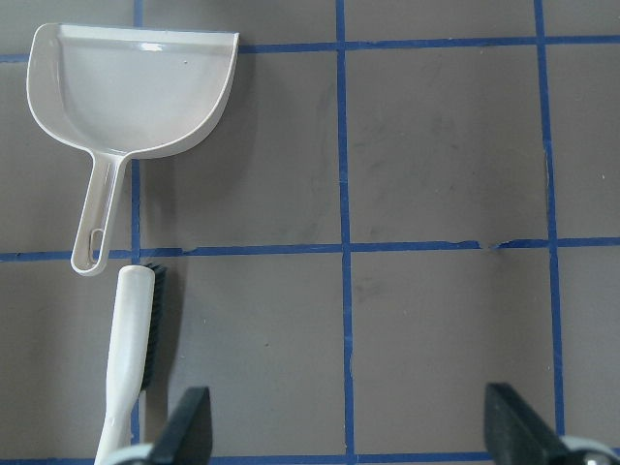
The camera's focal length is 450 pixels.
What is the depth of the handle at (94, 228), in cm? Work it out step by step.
True size ≈ 12.7 cm
Edge pixels: (85, 275), (111, 155)
Size in pixels = √((111 - 85)² + (275 - 155)²) = 123 px
Distance = focal length × true size / size in pixels = 450 × 12.7 / 123 = 46.5 cm
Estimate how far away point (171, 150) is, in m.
0.50
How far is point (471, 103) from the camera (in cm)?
52.2
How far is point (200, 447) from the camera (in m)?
0.13
